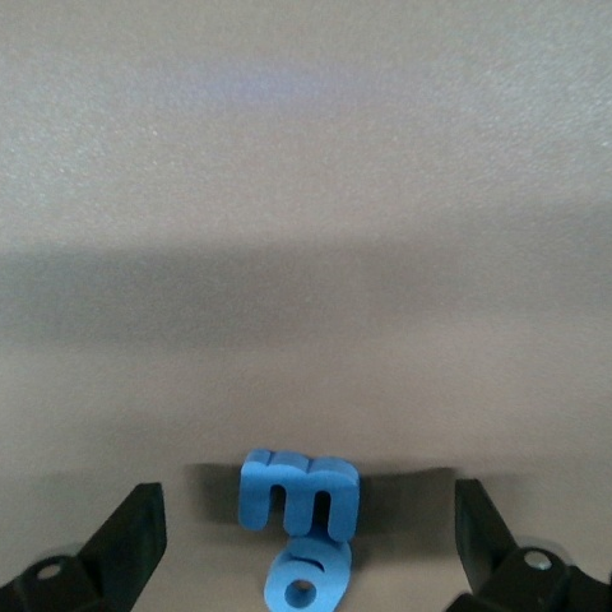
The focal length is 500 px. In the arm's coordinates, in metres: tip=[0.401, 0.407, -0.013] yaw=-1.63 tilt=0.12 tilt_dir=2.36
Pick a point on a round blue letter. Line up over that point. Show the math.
Round blue letter: at (310, 576)
Where the gripper would land: (310, 487)
Error right in the picture ≈ 0.002 m
Error up in the picture ≈ -0.021 m
Picture right, in the arm's axes = (cos(yaw), sin(yaw)) = (cos(-1.63), sin(-1.63)) = (-0.059, -0.998)
Picture up, in the arm's axes = (-sin(yaw), cos(yaw)) = (0.998, -0.059)
Move = error right × picture right + error up × picture up = 0.002 × (-0.059, -0.998) + (-0.021) × (0.998, -0.059) = (-0.021, -0.001) m
New position = tip + move = (0.401, 0.407) + (-0.021, -0.001) = (0.380, 0.406) m
Length of the move = √((-0.021)² + (-0.001)²) = 0.021 m
Lined up before the move (within 0.02 m)? 0.021 ≥ 0.02, so no
